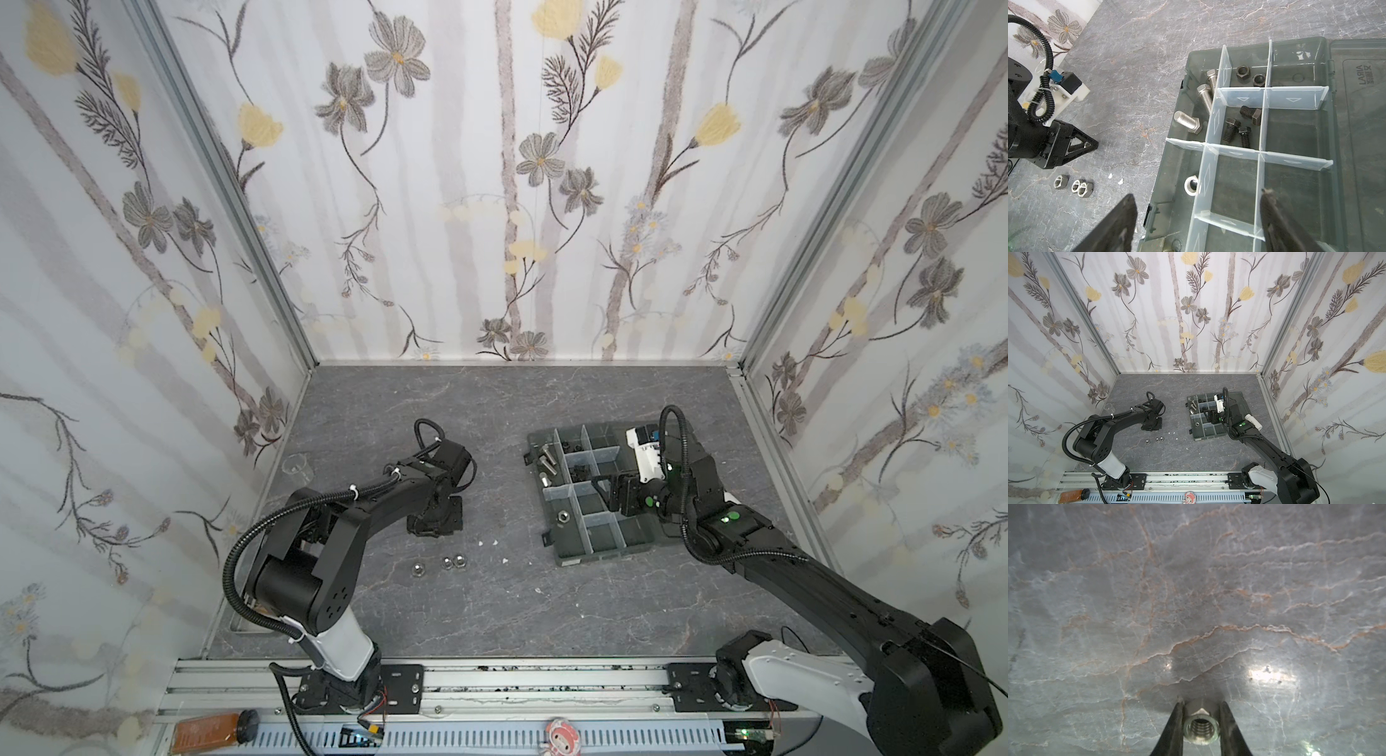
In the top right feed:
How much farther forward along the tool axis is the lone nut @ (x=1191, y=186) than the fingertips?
around 4.3 in

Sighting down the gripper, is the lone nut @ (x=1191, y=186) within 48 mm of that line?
no

